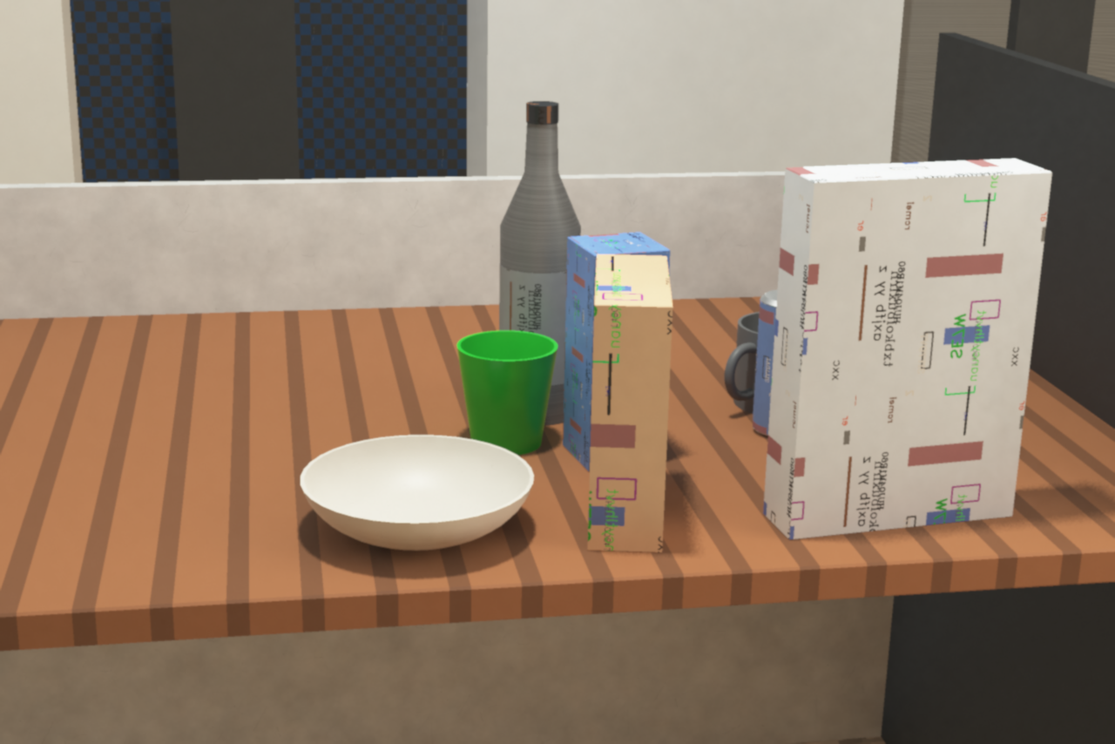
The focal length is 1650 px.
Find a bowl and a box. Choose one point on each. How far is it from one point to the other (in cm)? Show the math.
Bowl: pixel (416, 490), depth ≈ 139.6 cm
Box: pixel (630, 402), depth ≈ 126.7 cm
Offset across the image ≈ 19.0 cm
Depth offset = 139.6 − 126.7 = 12.9 cm
Total distance = √(offset across the image² + depth offset²) = √(19.0² + 12.9²) = 23.0 cm
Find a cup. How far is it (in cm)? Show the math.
Position in the image: (507, 387)
Edge pixels: (462, 383), (548, 398)
Apparent span = √((548 − 462)² + (398 − 383)²) = 87 px
Real span ≈ 7.8 cm
Distance = focal length × real span / apparent span = 1650 × 7.8 / 87 = 147.9 cm
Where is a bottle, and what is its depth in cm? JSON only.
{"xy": [538, 246], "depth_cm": 151.9}
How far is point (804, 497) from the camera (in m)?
1.325
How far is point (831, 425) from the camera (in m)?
1.311
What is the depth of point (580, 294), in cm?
144.4
